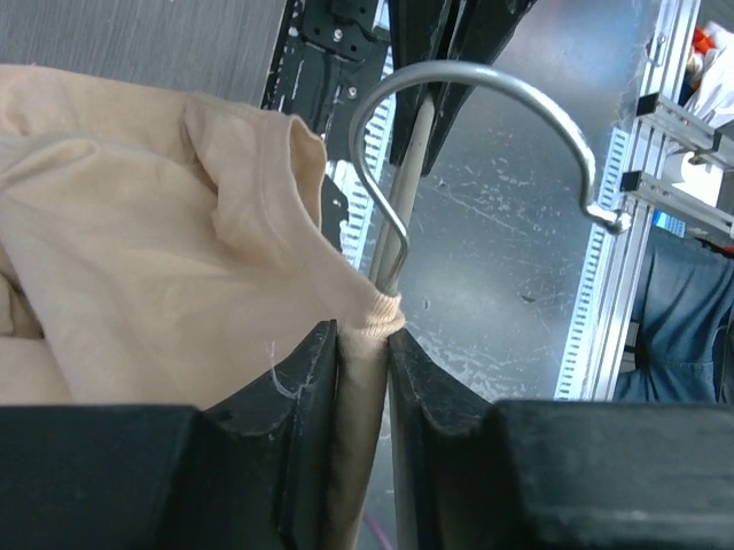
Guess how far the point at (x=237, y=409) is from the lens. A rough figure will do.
About 8 cm
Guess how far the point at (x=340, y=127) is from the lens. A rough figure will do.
About 46 cm
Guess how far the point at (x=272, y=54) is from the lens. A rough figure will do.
About 43 cm
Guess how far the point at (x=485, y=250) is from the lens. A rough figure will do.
About 55 cm
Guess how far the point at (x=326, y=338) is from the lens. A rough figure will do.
About 12 cm
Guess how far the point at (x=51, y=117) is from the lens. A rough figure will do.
About 34 cm
